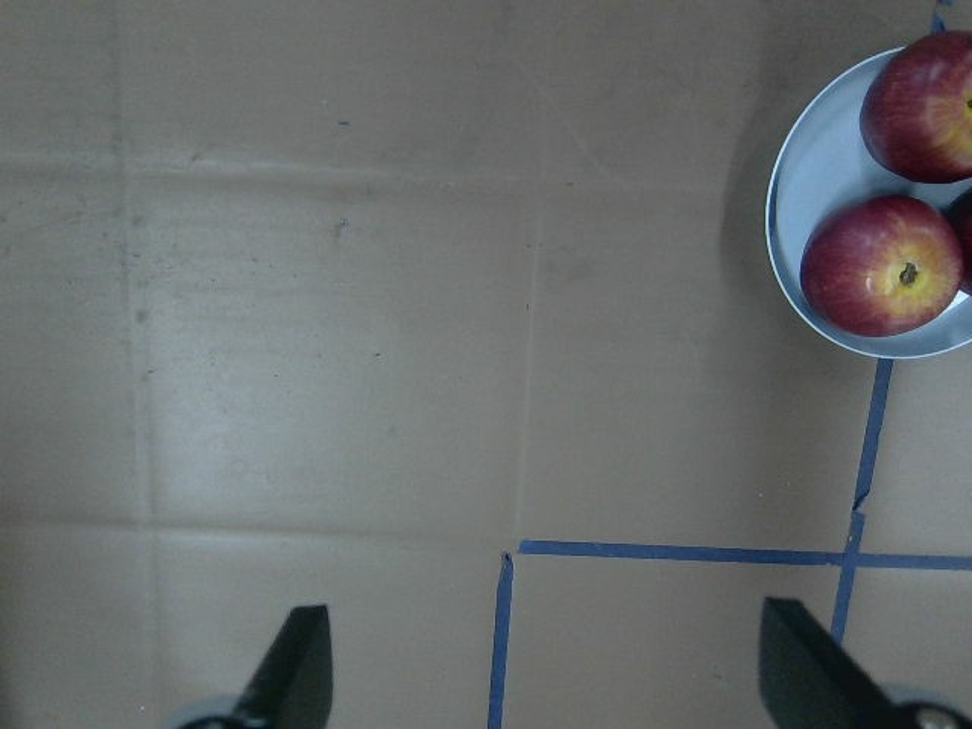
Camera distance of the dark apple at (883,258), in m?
0.374
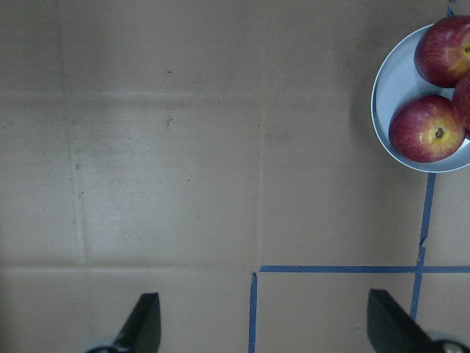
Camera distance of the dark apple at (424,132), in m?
0.381
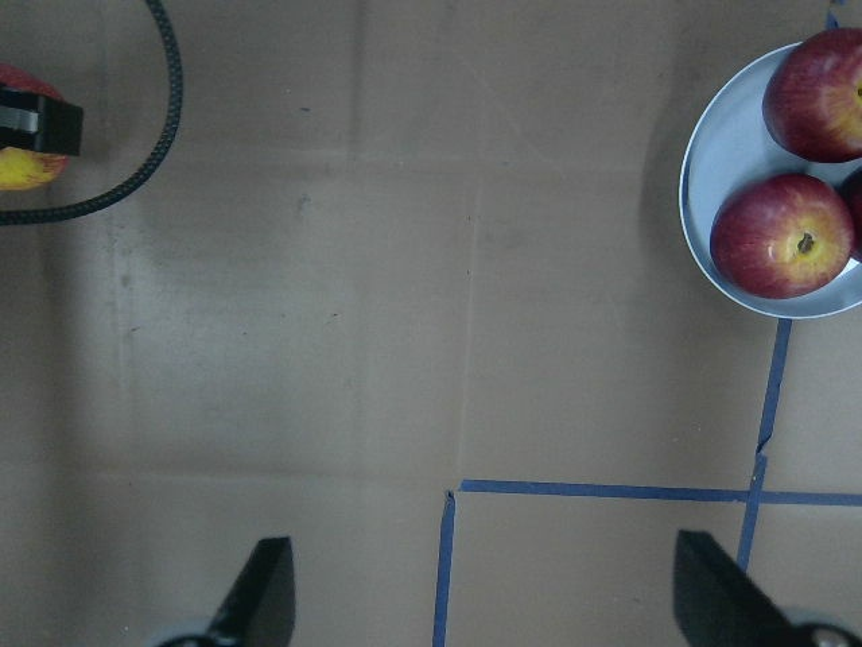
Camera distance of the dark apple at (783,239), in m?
0.375
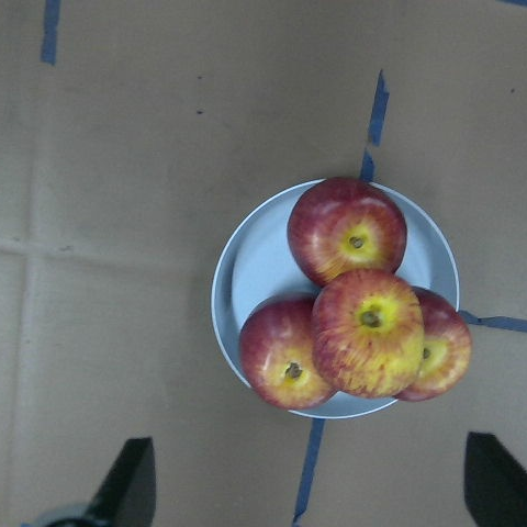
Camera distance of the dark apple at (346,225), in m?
0.314
